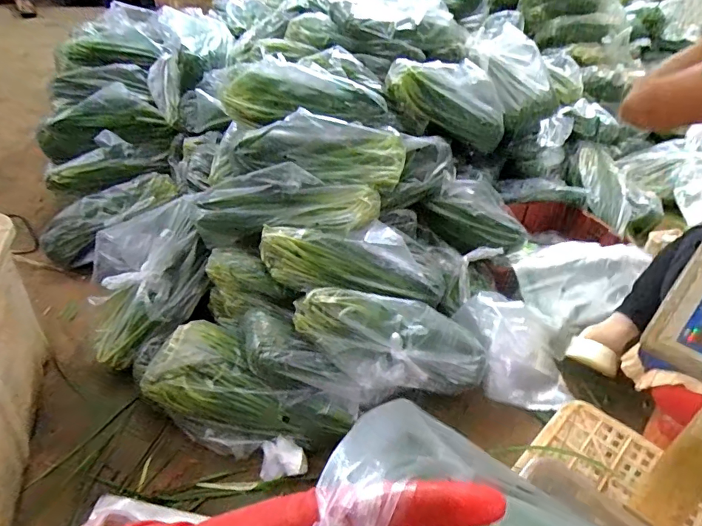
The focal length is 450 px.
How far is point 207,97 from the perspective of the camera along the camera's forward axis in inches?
47.87

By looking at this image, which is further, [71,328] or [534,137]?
[534,137]

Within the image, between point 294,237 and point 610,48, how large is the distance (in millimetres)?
1811

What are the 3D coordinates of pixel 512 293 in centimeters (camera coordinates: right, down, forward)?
(41.4, 7.9, 115.1)

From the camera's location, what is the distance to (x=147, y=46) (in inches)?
62.68

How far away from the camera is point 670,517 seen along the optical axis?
22.35 inches

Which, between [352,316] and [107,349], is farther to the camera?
[107,349]

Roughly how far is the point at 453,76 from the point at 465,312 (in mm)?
660

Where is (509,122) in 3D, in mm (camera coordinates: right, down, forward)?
(483, -429, 1367)

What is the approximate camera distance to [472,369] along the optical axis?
3.034ft

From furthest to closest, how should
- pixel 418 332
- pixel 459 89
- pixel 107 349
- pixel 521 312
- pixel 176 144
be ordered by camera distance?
pixel 176 144 > pixel 459 89 > pixel 521 312 > pixel 107 349 > pixel 418 332

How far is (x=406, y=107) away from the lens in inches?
48.58

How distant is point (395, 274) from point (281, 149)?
0.362 metres

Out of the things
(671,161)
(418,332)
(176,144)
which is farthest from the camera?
(671,161)

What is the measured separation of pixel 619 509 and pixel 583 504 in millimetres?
45

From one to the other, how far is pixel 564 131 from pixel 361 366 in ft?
3.799

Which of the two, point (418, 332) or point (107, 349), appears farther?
point (107, 349)

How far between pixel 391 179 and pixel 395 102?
0.306m

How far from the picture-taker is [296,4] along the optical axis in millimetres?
1558

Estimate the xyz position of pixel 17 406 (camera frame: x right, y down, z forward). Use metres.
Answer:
(-0.614, 0.266, 0.826)

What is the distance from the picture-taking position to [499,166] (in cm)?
147.1

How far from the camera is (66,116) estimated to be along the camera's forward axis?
54.03 inches

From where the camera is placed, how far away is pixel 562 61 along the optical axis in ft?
5.792
